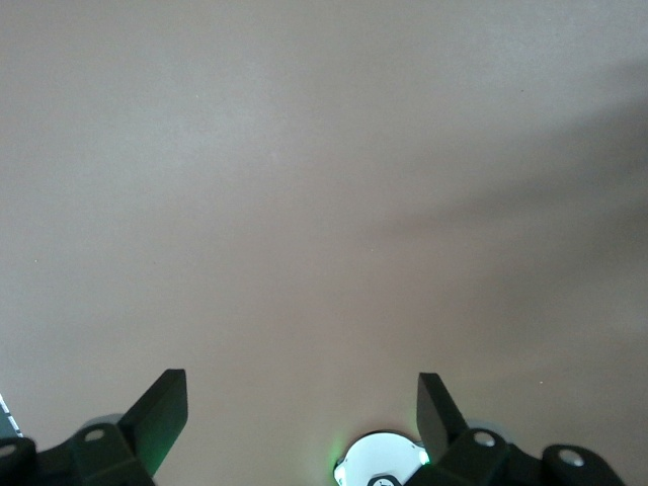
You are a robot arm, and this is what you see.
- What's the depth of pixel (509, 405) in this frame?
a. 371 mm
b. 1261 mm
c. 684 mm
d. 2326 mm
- c. 684 mm
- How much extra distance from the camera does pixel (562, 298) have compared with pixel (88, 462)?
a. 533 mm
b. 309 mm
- a. 533 mm
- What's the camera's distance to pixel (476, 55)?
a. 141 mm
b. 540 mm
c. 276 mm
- b. 540 mm
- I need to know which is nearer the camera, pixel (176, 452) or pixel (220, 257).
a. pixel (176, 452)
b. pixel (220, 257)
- b. pixel (220, 257)
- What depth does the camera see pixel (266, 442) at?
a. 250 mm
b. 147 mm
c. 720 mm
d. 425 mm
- c. 720 mm
